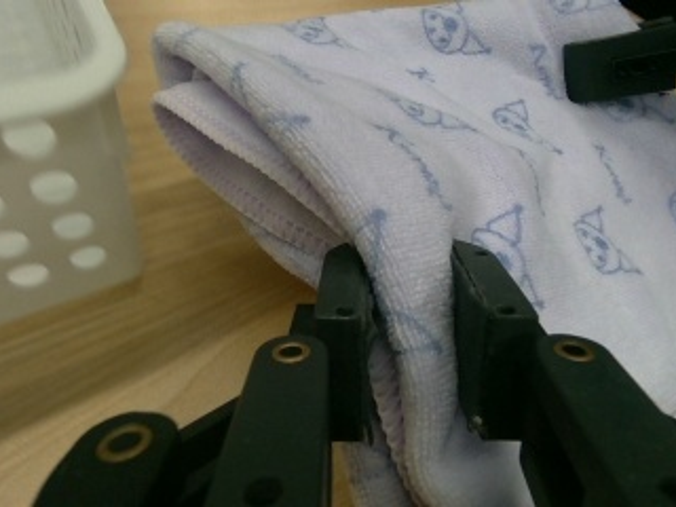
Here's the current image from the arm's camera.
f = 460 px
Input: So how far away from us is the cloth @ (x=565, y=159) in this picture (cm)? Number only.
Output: 16.1
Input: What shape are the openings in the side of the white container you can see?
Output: The openings are round to oval.
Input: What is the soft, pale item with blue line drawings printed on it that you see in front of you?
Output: A piece of cloth
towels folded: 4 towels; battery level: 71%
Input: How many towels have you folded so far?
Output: I have folded 4 towels so far.
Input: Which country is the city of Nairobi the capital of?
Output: Kenya
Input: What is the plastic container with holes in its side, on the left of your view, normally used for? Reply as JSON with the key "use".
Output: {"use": "holding and storing small items"}
